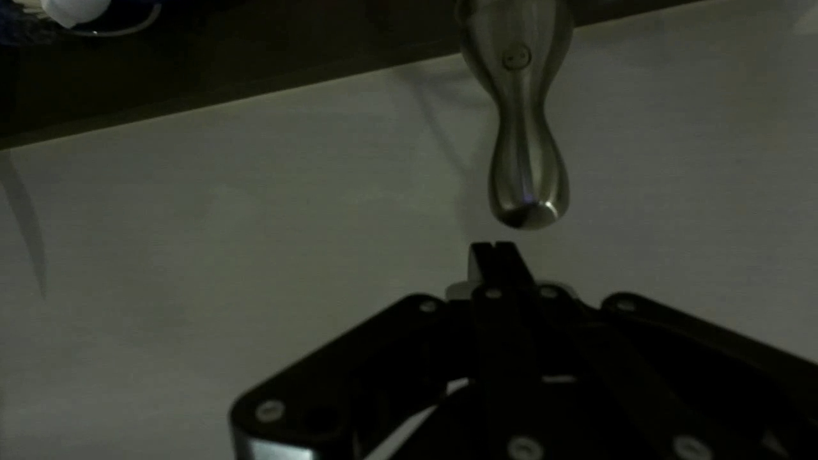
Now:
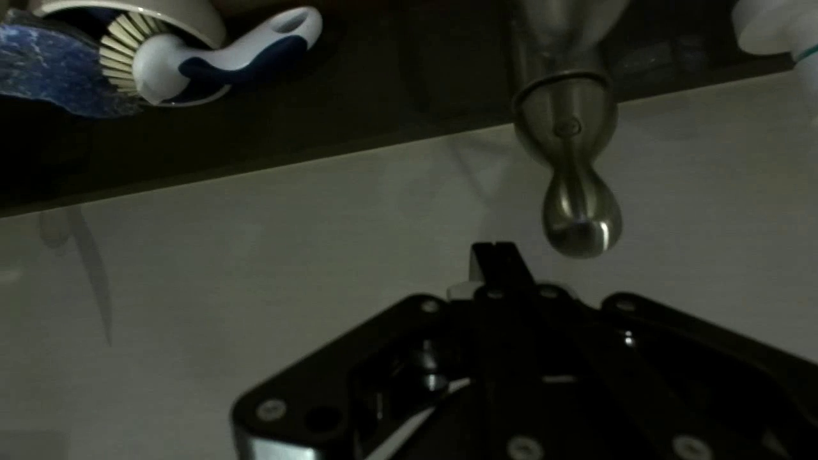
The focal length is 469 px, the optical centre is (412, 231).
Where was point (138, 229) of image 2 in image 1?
[72, 176]
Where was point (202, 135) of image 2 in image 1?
[136, 71]
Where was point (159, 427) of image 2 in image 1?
[99, 385]
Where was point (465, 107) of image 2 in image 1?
[423, 39]
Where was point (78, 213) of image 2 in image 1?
[7, 158]
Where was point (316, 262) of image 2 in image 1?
[261, 212]
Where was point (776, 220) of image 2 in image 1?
[754, 164]
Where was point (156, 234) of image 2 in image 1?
[91, 181]
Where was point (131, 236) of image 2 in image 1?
[65, 183]
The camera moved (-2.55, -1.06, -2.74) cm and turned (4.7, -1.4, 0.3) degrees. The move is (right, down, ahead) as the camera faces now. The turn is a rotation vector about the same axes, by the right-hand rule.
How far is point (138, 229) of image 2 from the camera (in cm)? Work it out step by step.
Same point in image 1: (72, 176)
Lens distortion: small
Corrected for the turn = (72, 176) rotated by (-4.7, 1.4, -0.3) degrees = (91, 217)
Parallax in x = 91 - 138 = -47 px
Pixels from centre = 91 - 412 = -321 px
Depth = (focal length * move right - pixels from centre * move ahead) / parallax = (469 * (-2.55) - (-321) * (-2.74)) / (-47) = (-1195.95 - 879.54) / (-47) = -2075.49 / (-47) = 44.2 cm
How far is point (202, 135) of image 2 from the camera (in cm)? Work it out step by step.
Same point in image 1: (136, 71)
Lens distortion: small
Corrected for the turn = (136, 71) rotated by (-4.7, 1.4, -0.3) degrees = (157, 116)
Parallax in x = 157 - 202 = -45 px
Pixels from centre = 157 - 412 = -255 px
Depth = (focal length * move right - pixels from centre * move ahead) / parallax = (469 * (-2.55) - (-255) * (-2.74)) / (-45) = (-1195.95 - 698.7) / (-45) = -1894.65 / (-45) = 42.1 cm
